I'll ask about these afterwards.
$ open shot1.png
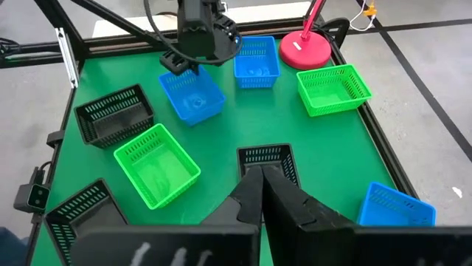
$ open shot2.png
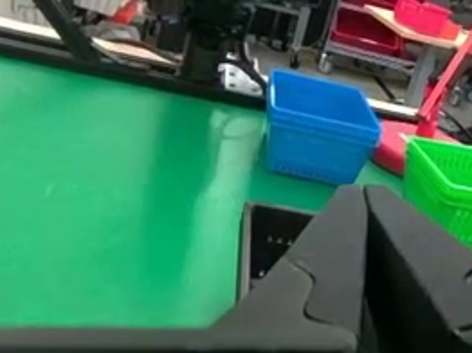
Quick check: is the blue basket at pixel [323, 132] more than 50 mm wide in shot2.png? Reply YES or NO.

YES

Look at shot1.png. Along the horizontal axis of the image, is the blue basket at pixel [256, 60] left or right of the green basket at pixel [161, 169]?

right

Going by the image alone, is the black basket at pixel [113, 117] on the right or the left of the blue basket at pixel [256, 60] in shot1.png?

left

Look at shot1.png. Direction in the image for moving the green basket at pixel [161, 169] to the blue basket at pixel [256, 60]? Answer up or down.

up

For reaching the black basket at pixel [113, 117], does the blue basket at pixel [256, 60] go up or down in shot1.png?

down

